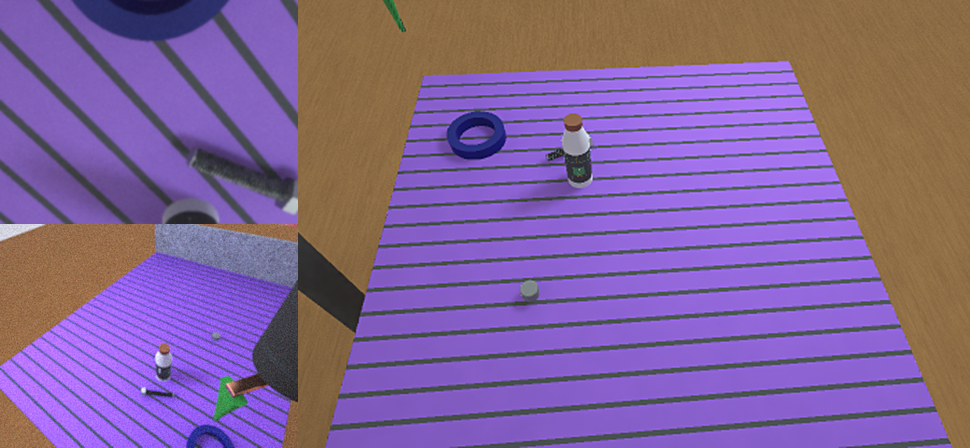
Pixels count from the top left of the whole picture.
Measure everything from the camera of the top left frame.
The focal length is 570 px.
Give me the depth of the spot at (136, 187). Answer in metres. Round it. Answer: 0.46
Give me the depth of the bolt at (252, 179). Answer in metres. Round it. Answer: 0.43
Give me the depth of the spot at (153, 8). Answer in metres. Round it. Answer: 0.36
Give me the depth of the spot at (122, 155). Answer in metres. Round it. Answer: 0.44
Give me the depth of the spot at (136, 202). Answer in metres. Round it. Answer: 0.47
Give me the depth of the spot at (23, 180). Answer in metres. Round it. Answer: 0.46
